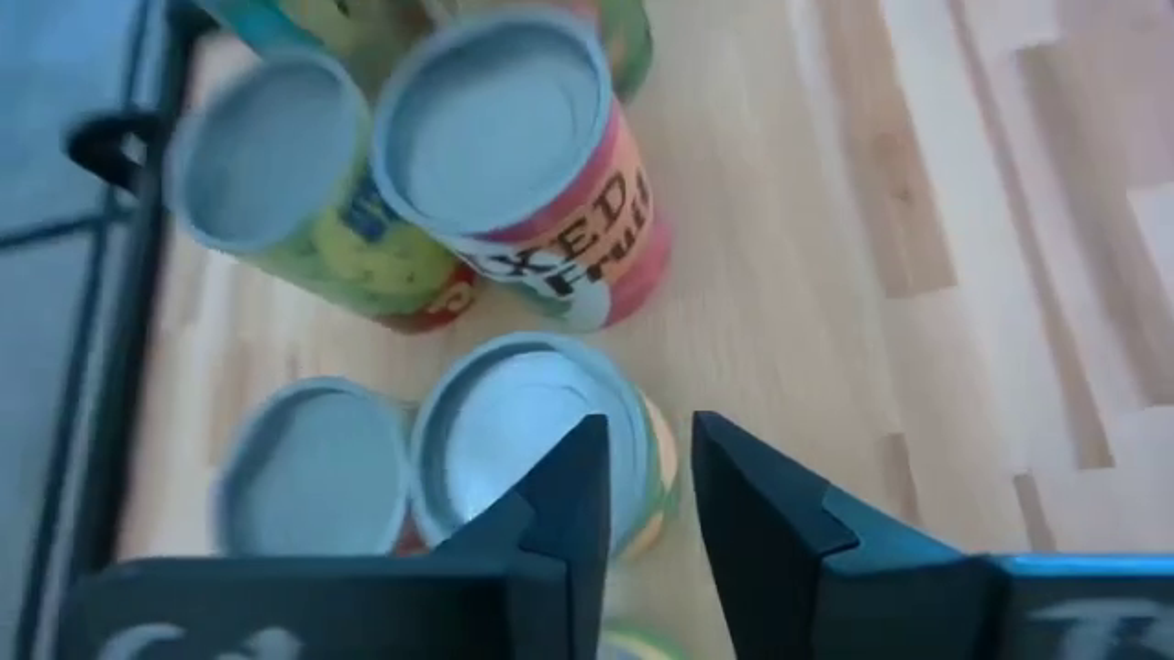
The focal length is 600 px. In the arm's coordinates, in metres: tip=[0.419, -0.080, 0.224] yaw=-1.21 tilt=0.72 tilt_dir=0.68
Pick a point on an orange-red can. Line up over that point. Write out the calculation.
Orange-red can: at (523, 165)
Spot straight below the gripper: (726, 504)
Offset right in the image ≈ -0.028 m
Offset up in the image ≈ 0.066 m
Image right, in the arm's axes = (cos(yaw), sin(yaw)) = (cos(-1.21), sin(-1.21)) = (0.353, -0.936)
Image up, in the arm's axes = (-sin(yaw), cos(yaw)) = (0.936, 0.353)
Move = offset right × image right + offset up × image up = -0.028 × (0.353, -0.936) + 0.066 × (0.936, 0.353) = (0.052, 0.050) m
Target = tip + move = (0.419, -0.080) + (0.052, 0.050) = (0.471, -0.030) m
Distance to move = √(0.052² + 0.050²) = 0.072 m
Lined up to begin with (within 0.02 m)? 0.072 ≥ 0.02, so no
